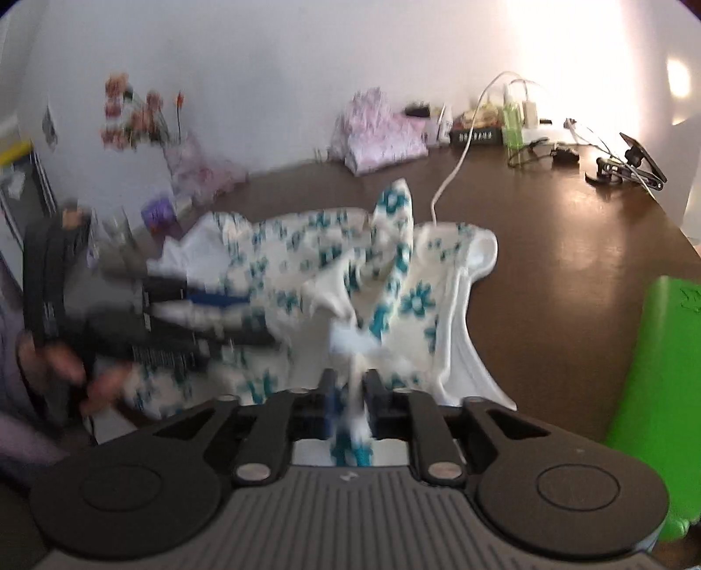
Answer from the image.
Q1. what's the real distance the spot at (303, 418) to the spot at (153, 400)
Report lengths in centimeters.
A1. 21.3

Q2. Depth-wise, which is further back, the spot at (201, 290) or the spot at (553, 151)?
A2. spot at (553, 151)

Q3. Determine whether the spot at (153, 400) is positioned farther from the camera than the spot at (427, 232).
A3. No

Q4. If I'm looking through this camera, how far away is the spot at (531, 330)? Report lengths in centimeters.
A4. 19.0

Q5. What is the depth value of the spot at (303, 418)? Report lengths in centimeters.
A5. 8.7

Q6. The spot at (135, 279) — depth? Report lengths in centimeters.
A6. 24.0

